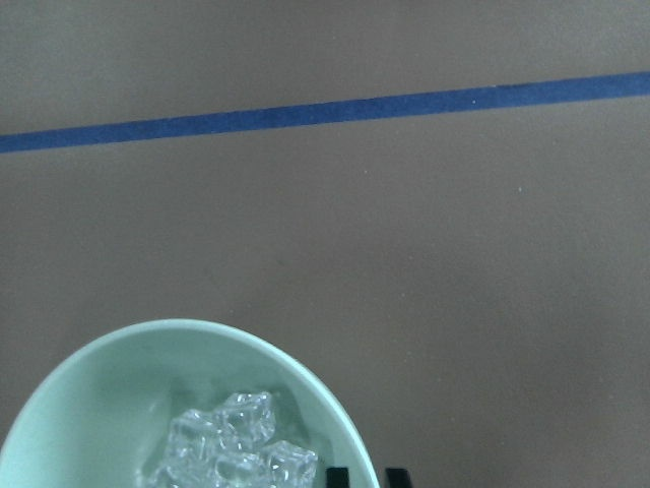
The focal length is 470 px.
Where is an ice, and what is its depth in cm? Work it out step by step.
Pixel: (291, 463)
Endpoints: (267, 464), (316, 464)
Size in the image = 316 - 267 = 49 px
Actual size ≈ 1.9 cm
Depth = focal length · actual size / size in the image = 470 · 1.9 / 49 = 18.2 cm
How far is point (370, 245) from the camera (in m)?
0.197
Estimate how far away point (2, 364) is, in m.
0.225
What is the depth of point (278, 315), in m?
0.201
